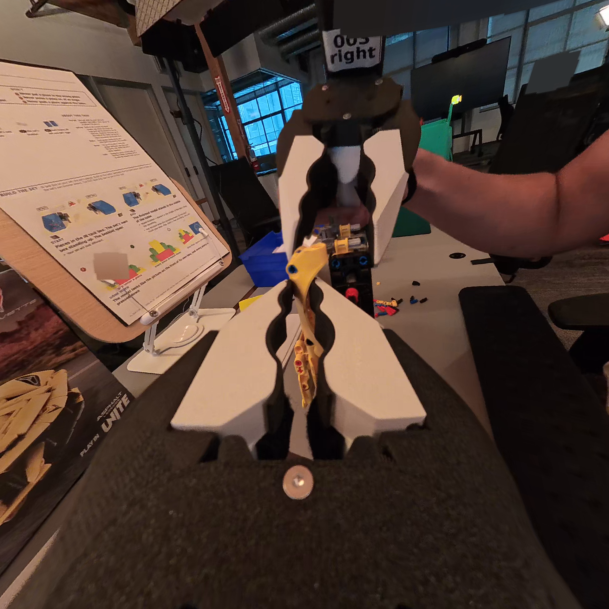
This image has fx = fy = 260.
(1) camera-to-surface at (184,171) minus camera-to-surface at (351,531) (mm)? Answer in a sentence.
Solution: The surface at (184,171) sits deeper in the scene than the surface at (351,531), by 4649 mm.
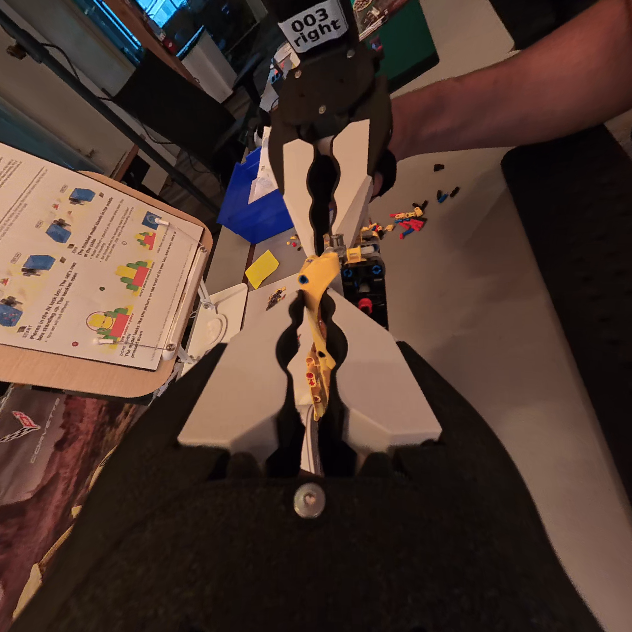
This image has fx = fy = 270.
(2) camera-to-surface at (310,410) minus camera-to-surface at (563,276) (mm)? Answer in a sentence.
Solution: The surface at (310,410) sits deeper in the scene than the surface at (563,276), by 83 mm.
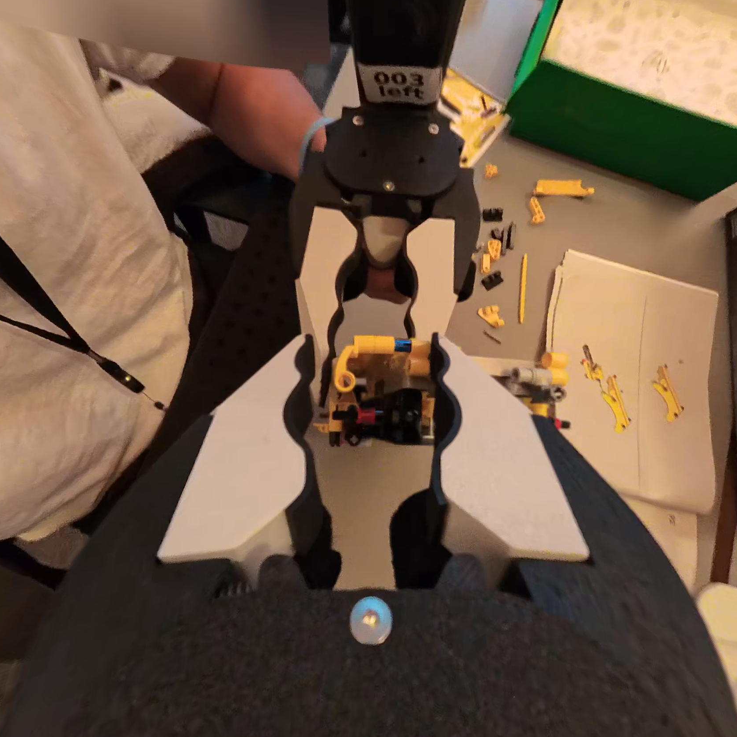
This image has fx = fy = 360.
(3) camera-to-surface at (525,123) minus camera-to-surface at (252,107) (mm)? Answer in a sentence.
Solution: The surface at (525,123) sits deeper in the scene than the surface at (252,107), by 94 mm.
